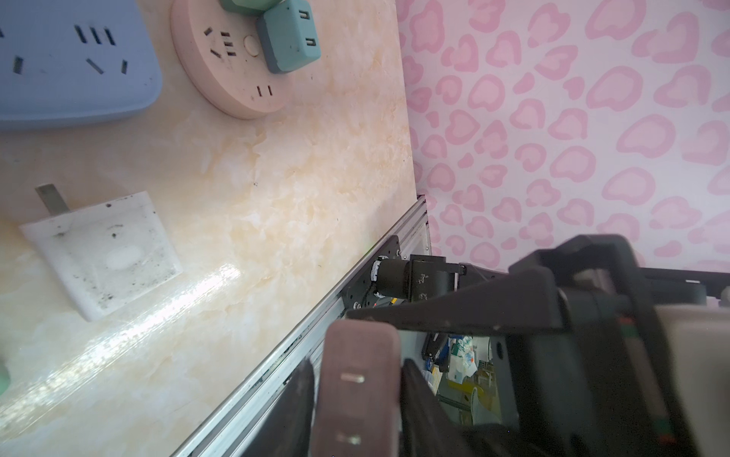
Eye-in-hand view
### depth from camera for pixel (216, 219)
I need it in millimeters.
228 millimeters, roughly.

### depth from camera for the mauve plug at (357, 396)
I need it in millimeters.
80 millimeters, roughly.

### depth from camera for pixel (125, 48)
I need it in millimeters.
151 millimeters, roughly.

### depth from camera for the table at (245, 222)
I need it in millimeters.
251 millimeters, roughly.

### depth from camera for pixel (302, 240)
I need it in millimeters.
317 millimeters, roughly.

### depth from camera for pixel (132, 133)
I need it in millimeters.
178 millimeters, roughly.

